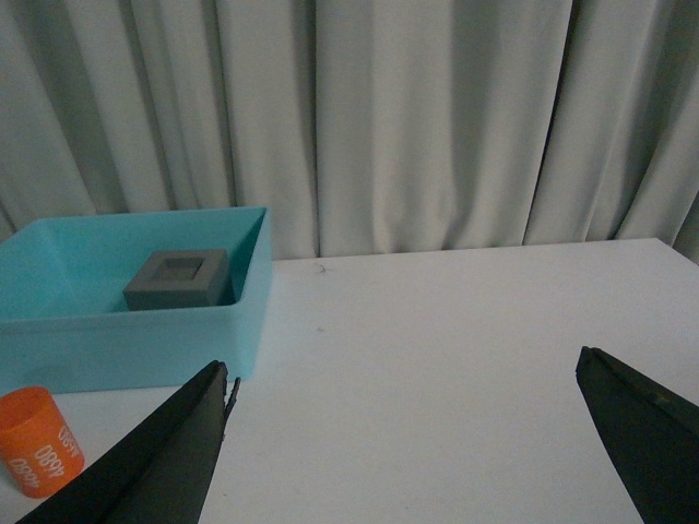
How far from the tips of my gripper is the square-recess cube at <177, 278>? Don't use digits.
Forty-three centimetres
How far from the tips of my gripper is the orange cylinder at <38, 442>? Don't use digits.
Thirty-five centimetres
